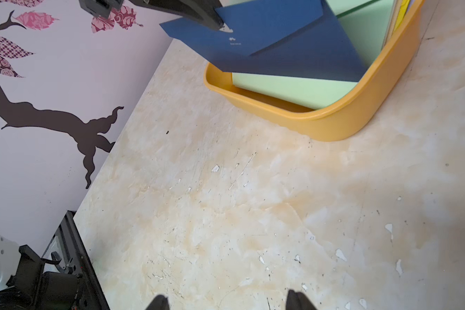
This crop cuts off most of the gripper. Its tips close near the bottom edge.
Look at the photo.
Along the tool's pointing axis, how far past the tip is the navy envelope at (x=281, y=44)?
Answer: 0.178 meters.
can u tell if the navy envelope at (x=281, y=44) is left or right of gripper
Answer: Right.
